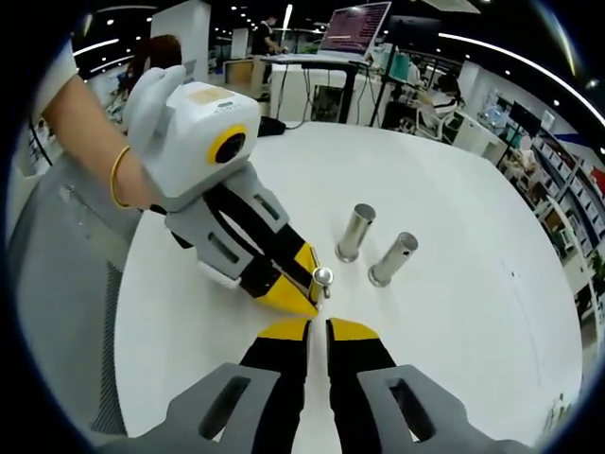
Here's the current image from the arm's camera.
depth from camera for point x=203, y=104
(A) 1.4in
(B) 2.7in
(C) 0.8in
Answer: B
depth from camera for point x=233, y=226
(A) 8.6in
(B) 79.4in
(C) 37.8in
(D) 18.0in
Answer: A
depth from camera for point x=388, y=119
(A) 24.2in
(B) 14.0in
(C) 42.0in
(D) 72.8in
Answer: D
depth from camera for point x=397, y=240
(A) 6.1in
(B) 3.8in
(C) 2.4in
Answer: A
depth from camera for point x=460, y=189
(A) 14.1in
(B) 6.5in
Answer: A
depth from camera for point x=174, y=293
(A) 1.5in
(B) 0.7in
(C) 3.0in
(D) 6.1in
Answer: D
